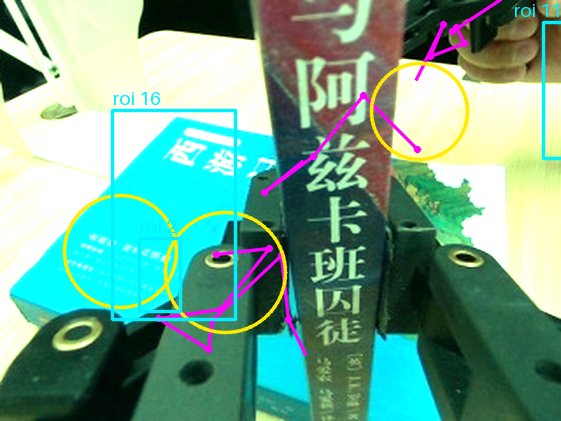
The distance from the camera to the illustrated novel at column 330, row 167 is 6 cm.
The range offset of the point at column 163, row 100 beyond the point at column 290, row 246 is 35 cm.
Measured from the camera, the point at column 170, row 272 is 20 cm away.
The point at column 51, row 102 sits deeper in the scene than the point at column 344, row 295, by 36 cm.
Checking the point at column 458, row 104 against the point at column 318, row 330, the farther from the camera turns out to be the point at column 458, row 104.
